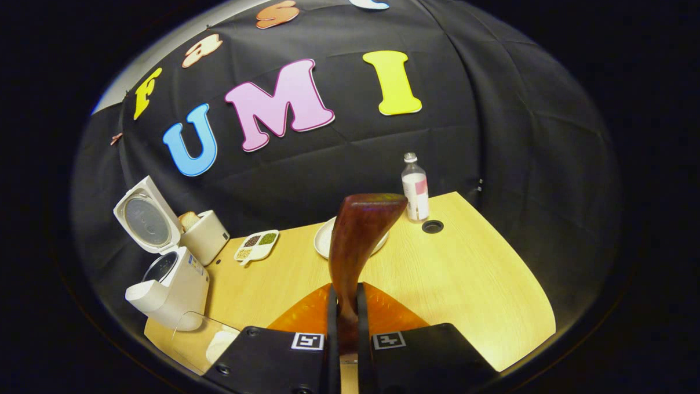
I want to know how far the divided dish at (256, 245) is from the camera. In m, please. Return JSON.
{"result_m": 0.551}
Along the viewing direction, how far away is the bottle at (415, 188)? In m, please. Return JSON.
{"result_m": 0.401}
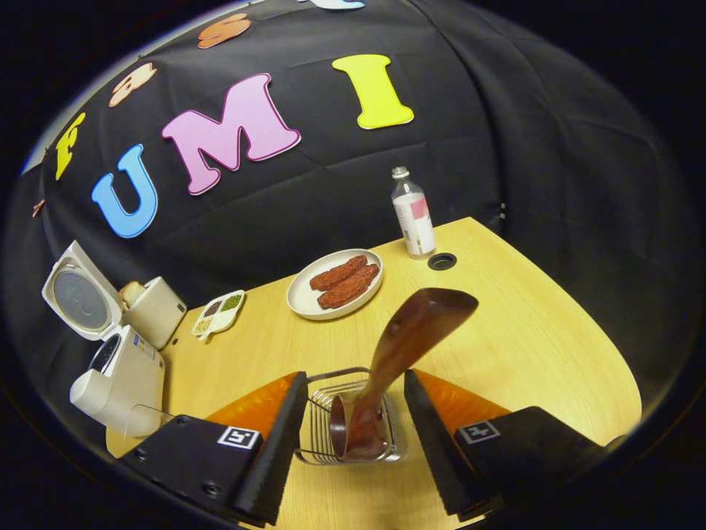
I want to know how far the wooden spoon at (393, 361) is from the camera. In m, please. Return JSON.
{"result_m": 0.106}
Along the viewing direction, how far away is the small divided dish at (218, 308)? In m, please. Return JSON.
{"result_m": 0.544}
